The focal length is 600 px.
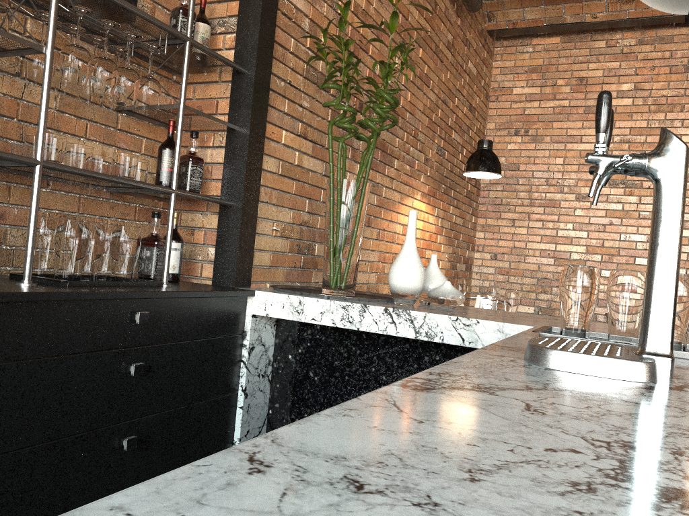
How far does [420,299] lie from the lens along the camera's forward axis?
8.57 feet

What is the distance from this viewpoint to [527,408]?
0.73m

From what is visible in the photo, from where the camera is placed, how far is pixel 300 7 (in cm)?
283

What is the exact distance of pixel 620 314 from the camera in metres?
1.62

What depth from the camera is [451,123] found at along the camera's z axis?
5.16 metres

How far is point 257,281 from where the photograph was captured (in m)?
2.70

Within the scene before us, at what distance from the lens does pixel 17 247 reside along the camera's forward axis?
209 centimetres

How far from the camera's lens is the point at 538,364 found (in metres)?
1.09

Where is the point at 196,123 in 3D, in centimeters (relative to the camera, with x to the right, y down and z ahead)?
(-66, -60, 267)

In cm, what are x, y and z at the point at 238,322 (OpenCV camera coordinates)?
(-44, 27, 245)

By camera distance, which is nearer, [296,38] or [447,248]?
[296,38]

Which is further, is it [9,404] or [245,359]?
[245,359]

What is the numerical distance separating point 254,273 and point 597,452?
2201mm

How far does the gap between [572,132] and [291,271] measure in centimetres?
411

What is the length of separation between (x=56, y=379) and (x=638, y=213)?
540 cm

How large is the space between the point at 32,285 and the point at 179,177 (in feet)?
3.06

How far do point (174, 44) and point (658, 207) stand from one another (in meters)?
1.84

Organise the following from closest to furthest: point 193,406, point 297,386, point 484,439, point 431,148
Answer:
point 484,439, point 193,406, point 297,386, point 431,148

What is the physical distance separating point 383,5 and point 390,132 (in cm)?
79

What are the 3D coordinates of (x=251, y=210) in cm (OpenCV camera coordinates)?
(-40, -21, 259)

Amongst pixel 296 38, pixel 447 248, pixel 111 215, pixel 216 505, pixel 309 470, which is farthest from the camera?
pixel 447 248

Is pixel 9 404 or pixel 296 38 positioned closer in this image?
pixel 9 404

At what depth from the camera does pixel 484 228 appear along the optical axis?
6.27 m
